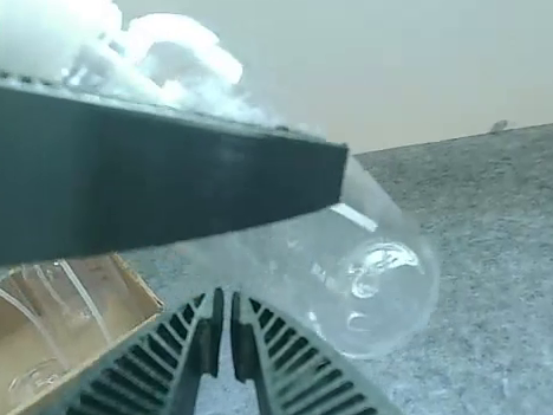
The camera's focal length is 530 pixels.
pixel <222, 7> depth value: 41.9 cm.
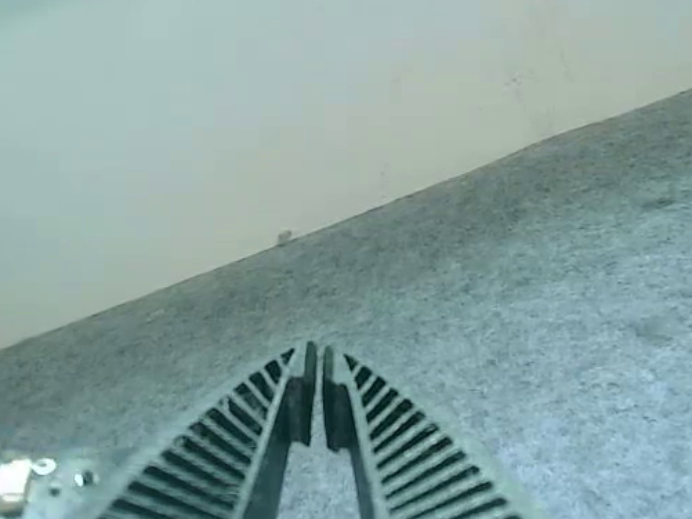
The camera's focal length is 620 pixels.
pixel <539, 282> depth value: 33.2 cm.
